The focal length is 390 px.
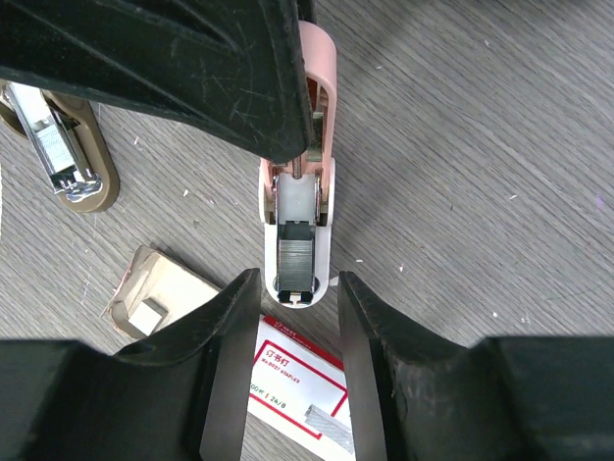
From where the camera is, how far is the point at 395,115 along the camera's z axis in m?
0.168

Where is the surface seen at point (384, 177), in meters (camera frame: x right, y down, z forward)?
(0.034, -0.023, 0.169)

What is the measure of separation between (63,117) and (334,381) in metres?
0.166

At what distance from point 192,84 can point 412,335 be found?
71 millimetres

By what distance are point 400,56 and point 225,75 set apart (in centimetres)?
11.5

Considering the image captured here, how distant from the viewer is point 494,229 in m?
0.165

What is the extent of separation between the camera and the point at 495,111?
16.3 centimetres

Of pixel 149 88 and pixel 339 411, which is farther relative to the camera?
pixel 339 411

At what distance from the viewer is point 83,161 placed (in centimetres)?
17.1

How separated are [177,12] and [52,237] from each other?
0.543ft

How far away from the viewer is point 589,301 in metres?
0.162

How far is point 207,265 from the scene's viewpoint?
179 millimetres

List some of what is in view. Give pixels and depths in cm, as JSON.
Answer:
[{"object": "stapler", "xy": [300, 203], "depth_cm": 13.9}, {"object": "grey tray", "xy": [157, 299], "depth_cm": 17.7}]

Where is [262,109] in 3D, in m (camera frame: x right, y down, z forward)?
(-0.010, -0.027, 0.086)

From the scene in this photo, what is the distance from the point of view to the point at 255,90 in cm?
8.1

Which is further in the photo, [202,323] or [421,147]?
[421,147]

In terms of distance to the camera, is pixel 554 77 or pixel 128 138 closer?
pixel 554 77

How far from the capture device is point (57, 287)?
0.188 meters
